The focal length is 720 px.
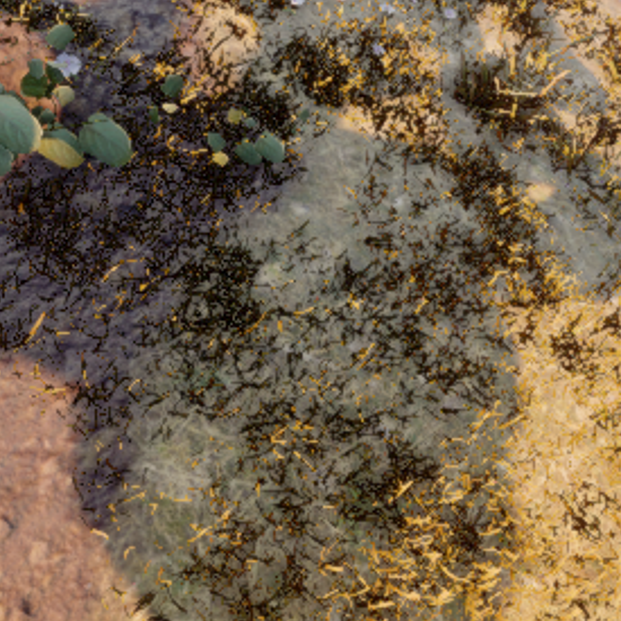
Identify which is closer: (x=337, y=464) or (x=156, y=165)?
(x=337, y=464)

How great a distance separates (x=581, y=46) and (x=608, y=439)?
365 inches

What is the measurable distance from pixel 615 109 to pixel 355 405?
8.33 metres

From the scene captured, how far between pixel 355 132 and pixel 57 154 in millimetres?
4592

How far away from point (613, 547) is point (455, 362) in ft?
8.54

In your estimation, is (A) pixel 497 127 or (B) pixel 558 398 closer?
(B) pixel 558 398

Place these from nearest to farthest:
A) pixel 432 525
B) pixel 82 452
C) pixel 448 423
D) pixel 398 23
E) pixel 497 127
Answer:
pixel 82 452 → pixel 432 525 → pixel 448 423 → pixel 497 127 → pixel 398 23

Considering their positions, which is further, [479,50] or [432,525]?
[479,50]

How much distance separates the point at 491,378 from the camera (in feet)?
28.9

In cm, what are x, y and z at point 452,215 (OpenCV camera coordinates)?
(204, -136, 1014)

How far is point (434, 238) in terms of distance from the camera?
987cm

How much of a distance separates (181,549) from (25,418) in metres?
1.86

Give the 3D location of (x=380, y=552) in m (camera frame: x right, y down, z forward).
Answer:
(0.74, 2.29, 7.74)

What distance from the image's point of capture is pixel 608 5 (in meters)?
16.2

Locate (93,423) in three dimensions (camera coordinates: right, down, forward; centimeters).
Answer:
(-200, 98, 760)

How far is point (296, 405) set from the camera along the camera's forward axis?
8.29 metres

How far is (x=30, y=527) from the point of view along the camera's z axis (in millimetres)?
7045

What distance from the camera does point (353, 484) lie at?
7.92 metres

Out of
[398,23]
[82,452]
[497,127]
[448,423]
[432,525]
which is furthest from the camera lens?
[398,23]

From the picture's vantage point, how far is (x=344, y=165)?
1000 centimetres

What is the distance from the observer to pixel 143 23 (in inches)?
389

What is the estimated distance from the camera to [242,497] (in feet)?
25.3

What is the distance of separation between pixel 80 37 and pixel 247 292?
12.4ft
